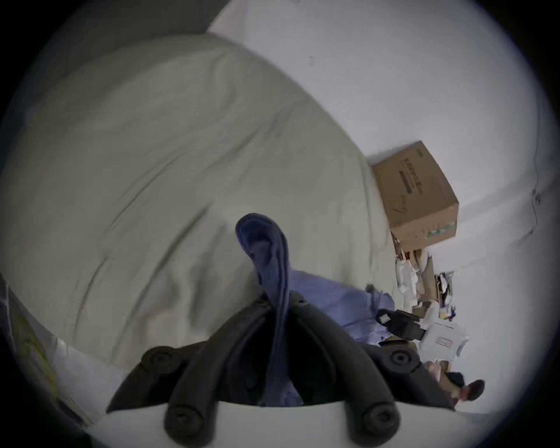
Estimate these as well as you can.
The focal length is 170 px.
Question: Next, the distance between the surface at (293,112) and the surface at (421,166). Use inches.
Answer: 38.9

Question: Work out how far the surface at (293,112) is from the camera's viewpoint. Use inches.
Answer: 19.2

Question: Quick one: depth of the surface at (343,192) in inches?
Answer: 19.8

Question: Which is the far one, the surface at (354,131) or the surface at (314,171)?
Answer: surface at (354,131)

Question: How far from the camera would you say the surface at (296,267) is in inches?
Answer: 10.5

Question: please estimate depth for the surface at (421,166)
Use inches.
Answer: 32.5

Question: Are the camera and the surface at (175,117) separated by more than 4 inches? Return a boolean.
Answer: true

